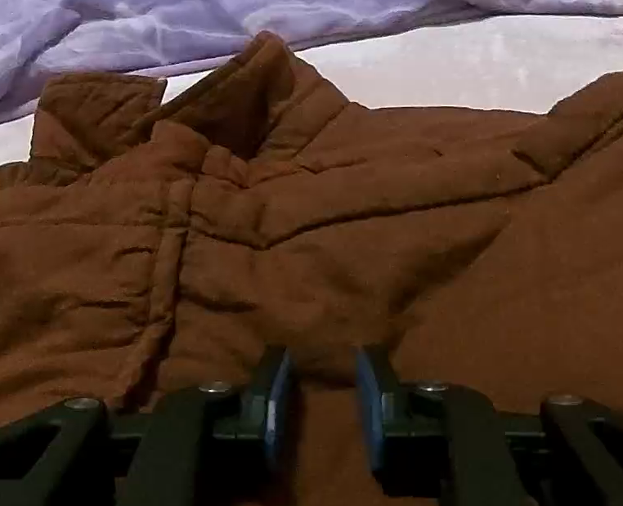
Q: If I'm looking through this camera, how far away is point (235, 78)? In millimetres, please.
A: around 267 mm
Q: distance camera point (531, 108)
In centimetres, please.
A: around 31.4 cm
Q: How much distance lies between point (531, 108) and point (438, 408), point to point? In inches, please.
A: around 10.2 in
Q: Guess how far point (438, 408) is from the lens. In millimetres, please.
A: around 98 mm
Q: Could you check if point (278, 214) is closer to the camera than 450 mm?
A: yes
